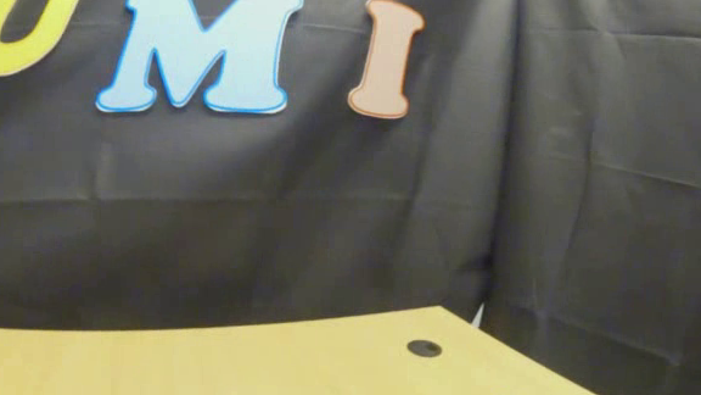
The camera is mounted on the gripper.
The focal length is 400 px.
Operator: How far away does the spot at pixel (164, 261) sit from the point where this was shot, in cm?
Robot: About 70.8 cm.
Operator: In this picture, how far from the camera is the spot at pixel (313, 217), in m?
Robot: About 0.804 m.
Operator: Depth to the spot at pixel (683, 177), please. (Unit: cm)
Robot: About 61.0 cm.
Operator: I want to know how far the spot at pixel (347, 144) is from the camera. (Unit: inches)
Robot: About 32.5 in.
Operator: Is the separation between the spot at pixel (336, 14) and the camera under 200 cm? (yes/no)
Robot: Yes.
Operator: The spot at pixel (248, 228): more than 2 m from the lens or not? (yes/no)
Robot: No.
